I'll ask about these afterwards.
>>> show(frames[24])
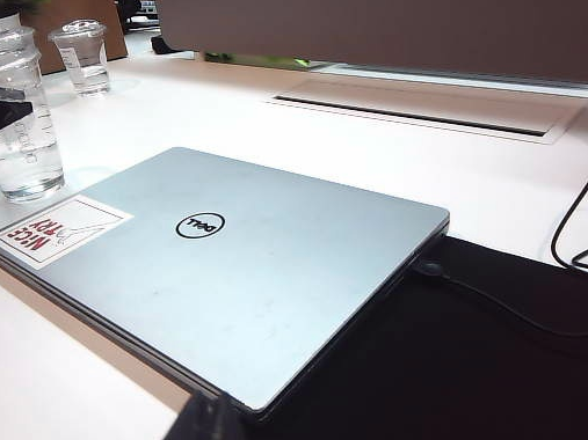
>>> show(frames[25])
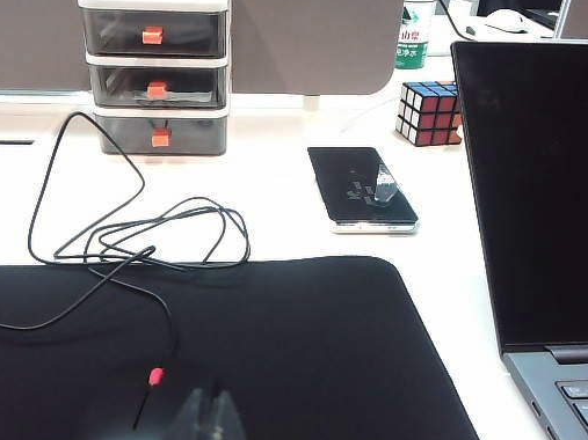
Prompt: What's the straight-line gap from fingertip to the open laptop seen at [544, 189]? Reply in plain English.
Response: Looks like 11.5 inches.

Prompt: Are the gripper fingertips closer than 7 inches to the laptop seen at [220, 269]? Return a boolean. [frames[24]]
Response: false

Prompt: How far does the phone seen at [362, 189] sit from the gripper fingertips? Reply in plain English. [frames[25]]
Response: About 15.7 inches straight-line.

